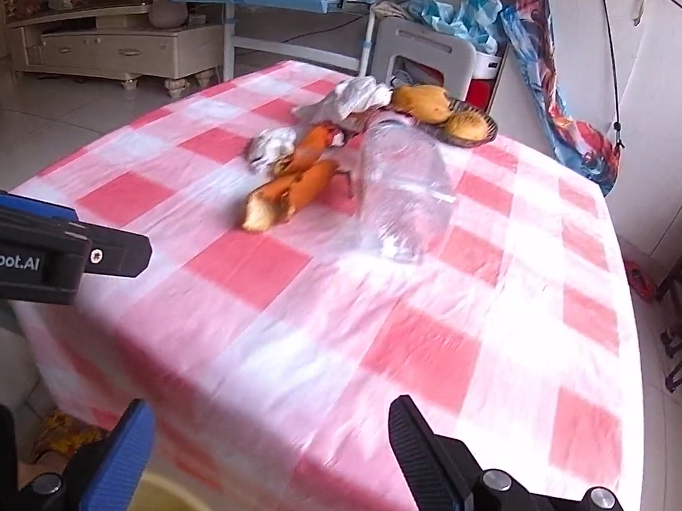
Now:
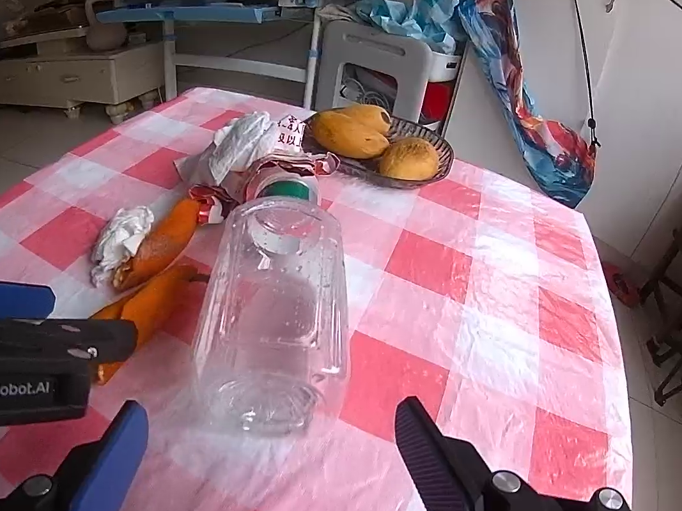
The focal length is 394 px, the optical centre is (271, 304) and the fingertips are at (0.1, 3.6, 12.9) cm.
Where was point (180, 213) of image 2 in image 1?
[315, 134]
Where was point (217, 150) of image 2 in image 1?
[340, 97]
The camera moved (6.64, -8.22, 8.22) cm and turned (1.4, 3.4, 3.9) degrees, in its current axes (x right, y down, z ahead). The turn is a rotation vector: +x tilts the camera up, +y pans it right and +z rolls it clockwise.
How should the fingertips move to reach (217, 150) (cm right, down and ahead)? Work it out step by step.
Match in image 1: (340, 97)
Lens distortion: too large to triangulate
Depth by eye: about 24.4 cm
Right of the camera: about -3.6 cm
Down from the camera: about -10.2 cm
From the fingertips = (right, down, depth) - fingertips = (-3.6, -10.2, 24.4) - (0.1, 3.6, 12.9) = (-3.7, -13.8, 11.5) cm
Between the fingers? no
